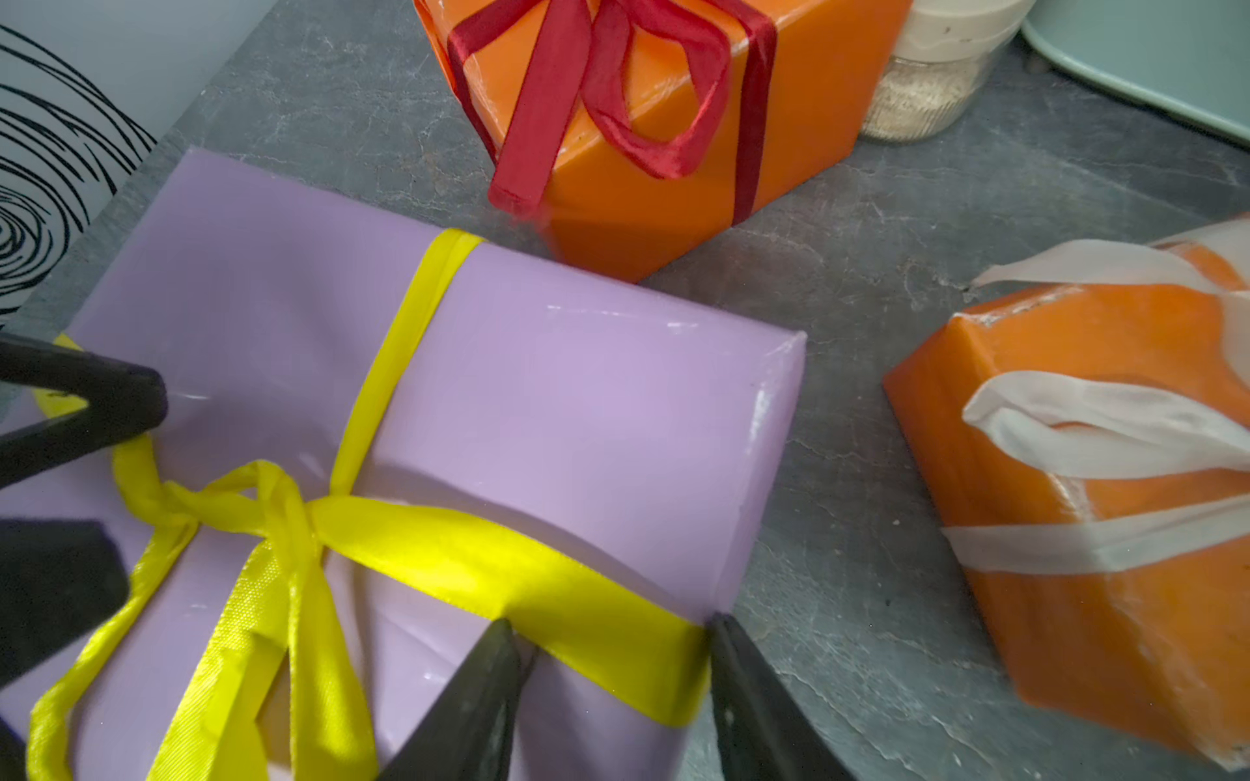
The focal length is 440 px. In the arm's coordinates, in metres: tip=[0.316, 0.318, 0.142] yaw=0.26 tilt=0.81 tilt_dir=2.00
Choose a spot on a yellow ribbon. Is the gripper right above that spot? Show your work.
Yellow ribbon: at (444, 551)
Going straight down, the gripper lands at: (614, 638)
Error right in the picture ≈ -0.037 m
Error up in the picture ≈ 0.016 m
Picture right, in the arm's axes = (cos(yaw), sin(yaw)) = (cos(0.26), sin(0.26)) = (0.966, 0.257)
Picture up, in the arm's axes = (-sin(yaw), cos(yaw)) = (-0.257, 0.966)
Move = error right × picture right + error up × picture up = -0.037 × (0.966, 0.257) + 0.016 × (-0.257, 0.966) = (-0.040, 0.006) m
New position = tip + move = (0.316, 0.318) + (-0.040, 0.006) = (0.276, 0.324) m
Length of the move = √((-0.040)² + 0.006²) = 0.040 m
Lined up (within 0.02 m)? 0.040 ≥ 0.02, so no
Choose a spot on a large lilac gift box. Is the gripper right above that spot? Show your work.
Large lilac gift box: at (592, 411)
Going straight down, the gripper lands at: (614, 638)
Error right in the picture ≈ -0.005 m
Error up in the picture ≈ 0.048 m
Picture right, in the arm's axes = (cos(yaw), sin(yaw)) = (cos(0.26), sin(0.26)) = (0.966, 0.257)
Picture up, in the arm's axes = (-sin(yaw), cos(yaw)) = (-0.257, 0.966)
Move = error right × picture right + error up × picture up = -0.005 × (0.966, 0.257) + 0.048 × (-0.257, 0.966) = (-0.017, 0.045) m
New position = tip + move = (0.316, 0.318) + (-0.017, 0.045) = (0.299, 0.363) m
Length of the move = √((-0.017)² + 0.045²) = 0.048 m
Lined up (within 0.02 m)? 0.048 ≥ 0.02, so no
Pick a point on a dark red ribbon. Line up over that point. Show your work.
Dark red ribbon: at (579, 55)
Going straight down, the gripper lands at: (614, 638)
Error right in the picture ≈ -0.016 m
Error up in the picture ≈ 0.179 m
Picture right, in the arm's axes = (cos(yaw), sin(yaw)) = (cos(0.26), sin(0.26)) = (0.966, 0.257)
Picture up, in the arm's axes = (-sin(yaw), cos(yaw)) = (-0.257, 0.966)
Move = error right × picture right + error up × picture up = -0.016 × (0.966, 0.257) + 0.179 × (-0.257, 0.966) = (-0.061, 0.169) m
New position = tip + move = (0.316, 0.318) + (-0.061, 0.169) = (0.255, 0.487) m
Length of the move = √((-0.061)² + 0.169²) = 0.180 m
Lined up to begin with (within 0.02 m)? 0.180 ≥ 0.02, so no
